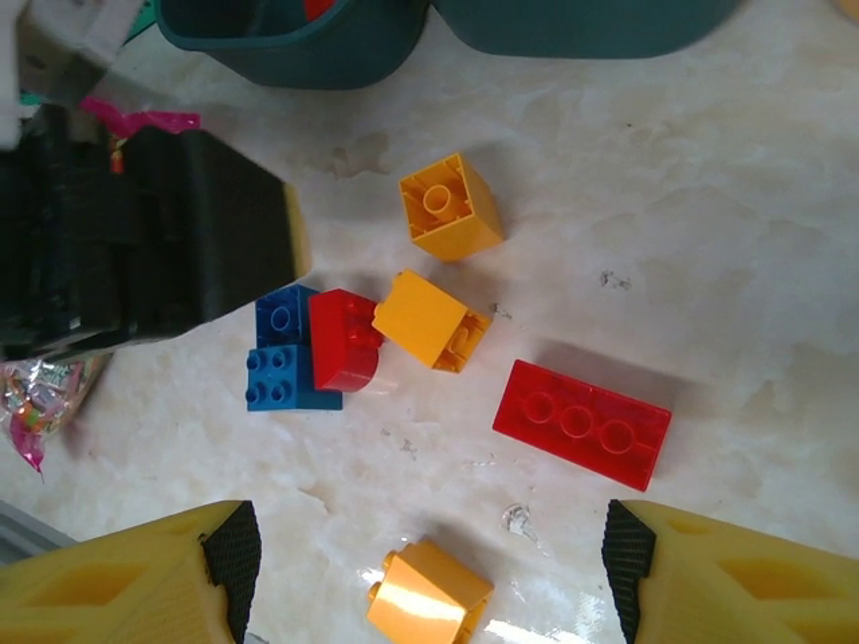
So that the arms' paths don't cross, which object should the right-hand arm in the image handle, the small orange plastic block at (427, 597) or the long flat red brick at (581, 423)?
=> the long flat red brick
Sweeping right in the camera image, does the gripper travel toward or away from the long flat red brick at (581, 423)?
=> toward
